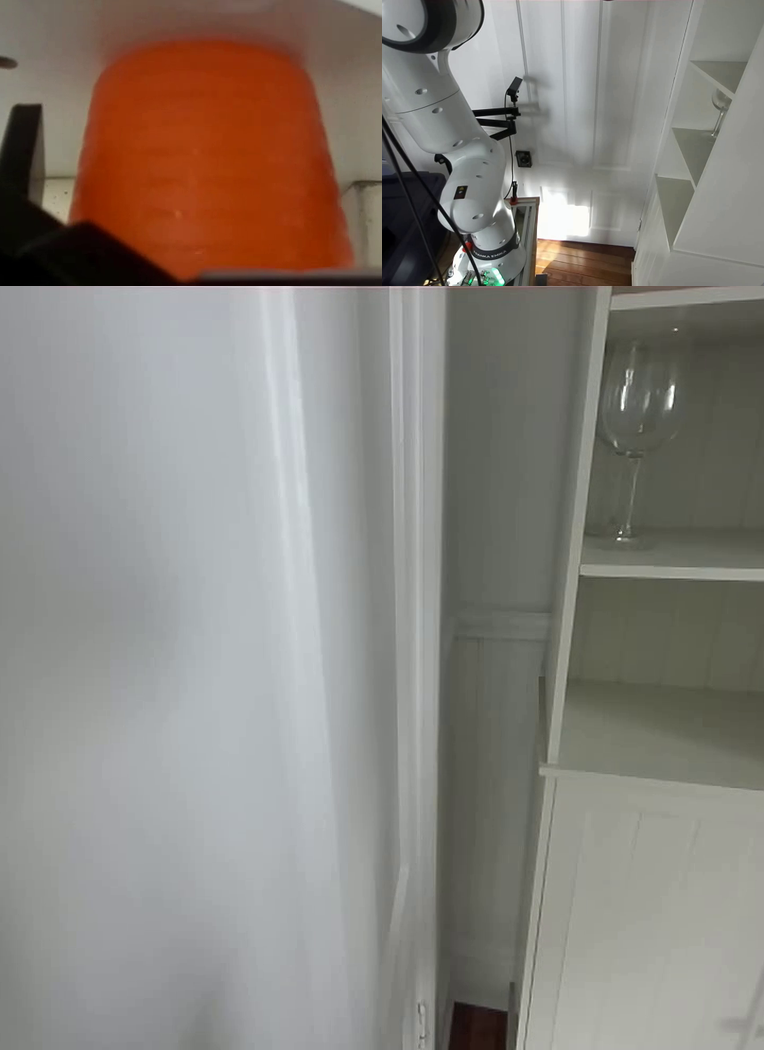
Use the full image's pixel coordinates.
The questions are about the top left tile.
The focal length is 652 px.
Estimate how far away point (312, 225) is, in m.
0.137
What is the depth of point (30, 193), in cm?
13.0
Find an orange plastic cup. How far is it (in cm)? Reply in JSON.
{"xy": [206, 154], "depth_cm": 14.0}
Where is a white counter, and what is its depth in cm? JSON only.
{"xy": [54, 3], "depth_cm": 14.1}
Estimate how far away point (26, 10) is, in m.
0.145
